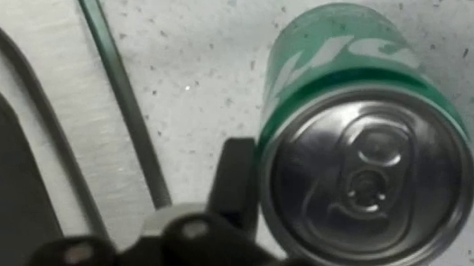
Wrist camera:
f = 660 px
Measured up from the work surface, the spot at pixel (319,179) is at 4.5 inches.
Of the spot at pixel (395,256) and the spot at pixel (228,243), the spot at pixel (395,256) is lower.
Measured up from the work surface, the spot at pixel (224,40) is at 0.0 inches.
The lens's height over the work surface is 9.8 inches.
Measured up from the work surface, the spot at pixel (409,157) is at 4.5 inches.
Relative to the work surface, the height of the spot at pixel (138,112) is 0.0 inches.
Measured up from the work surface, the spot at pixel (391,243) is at 4.5 inches.
